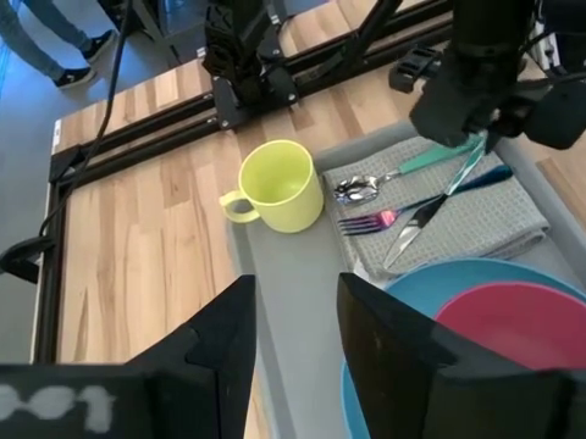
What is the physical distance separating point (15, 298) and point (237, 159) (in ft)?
5.767

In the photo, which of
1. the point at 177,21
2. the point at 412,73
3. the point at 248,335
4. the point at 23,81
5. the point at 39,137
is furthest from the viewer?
the point at 23,81

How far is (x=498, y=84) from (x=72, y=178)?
2.075 ft

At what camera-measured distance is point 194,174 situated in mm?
604

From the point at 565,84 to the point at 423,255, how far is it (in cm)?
20.5

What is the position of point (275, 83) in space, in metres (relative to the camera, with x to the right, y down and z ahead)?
(-0.027, -0.201, 0.585)

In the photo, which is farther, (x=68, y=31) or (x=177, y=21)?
(x=68, y=31)

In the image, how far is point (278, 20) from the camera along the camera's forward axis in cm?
71.3

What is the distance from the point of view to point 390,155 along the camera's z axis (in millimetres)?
509

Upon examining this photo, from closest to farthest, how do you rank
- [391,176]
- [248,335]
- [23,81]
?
1. [248,335]
2. [391,176]
3. [23,81]

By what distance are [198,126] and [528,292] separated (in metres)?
0.498

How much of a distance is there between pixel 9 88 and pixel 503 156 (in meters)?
3.337

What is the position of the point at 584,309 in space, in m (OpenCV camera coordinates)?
(0.241, 0.075, 0.343)

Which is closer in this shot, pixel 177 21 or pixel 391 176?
pixel 391 176

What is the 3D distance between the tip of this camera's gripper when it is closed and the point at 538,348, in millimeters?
344

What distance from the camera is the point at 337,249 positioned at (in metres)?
0.484

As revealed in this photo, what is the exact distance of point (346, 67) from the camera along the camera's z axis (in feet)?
1.948

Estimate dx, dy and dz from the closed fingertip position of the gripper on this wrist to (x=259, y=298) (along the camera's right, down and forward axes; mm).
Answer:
(-44, 75, 369)

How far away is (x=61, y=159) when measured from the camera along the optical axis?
0.673 meters

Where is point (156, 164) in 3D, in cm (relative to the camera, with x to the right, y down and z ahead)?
(-22.5, -9.1, 63.7)

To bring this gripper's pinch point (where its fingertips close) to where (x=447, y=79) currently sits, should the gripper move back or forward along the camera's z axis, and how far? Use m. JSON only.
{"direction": "forward", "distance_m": 0.250}

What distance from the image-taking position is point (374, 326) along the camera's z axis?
8.0 centimetres

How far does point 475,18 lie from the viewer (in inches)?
12.62

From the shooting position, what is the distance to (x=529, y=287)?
1.210ft

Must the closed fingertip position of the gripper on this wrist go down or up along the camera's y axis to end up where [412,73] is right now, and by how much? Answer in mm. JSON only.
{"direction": "up", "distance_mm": 173}

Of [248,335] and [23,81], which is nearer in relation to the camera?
[248,335]

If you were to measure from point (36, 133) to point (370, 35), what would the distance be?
2.508 metres
